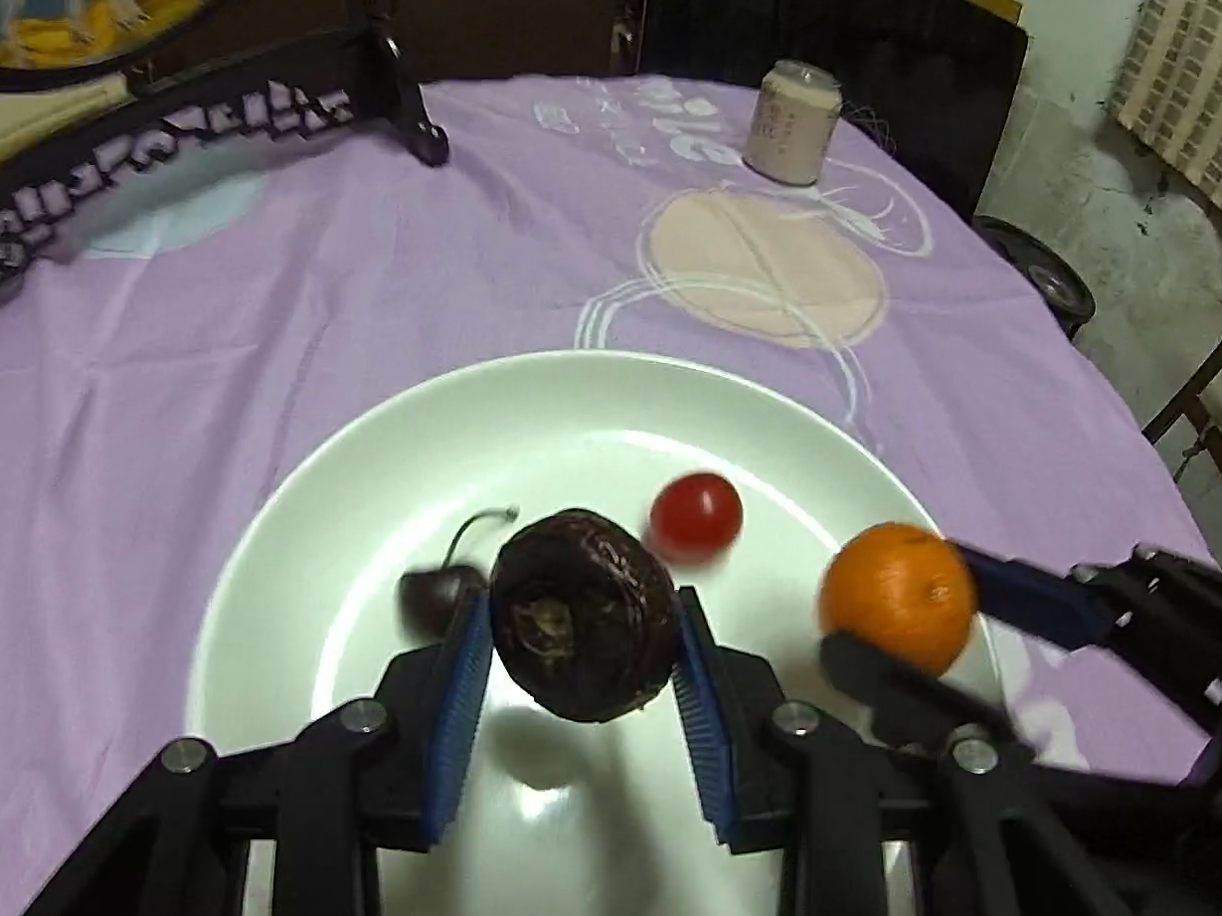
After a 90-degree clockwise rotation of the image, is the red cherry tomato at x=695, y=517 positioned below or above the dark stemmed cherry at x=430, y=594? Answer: Below
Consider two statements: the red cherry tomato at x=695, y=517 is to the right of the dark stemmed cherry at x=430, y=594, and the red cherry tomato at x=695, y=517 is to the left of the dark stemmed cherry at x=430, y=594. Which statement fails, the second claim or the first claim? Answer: The second claim
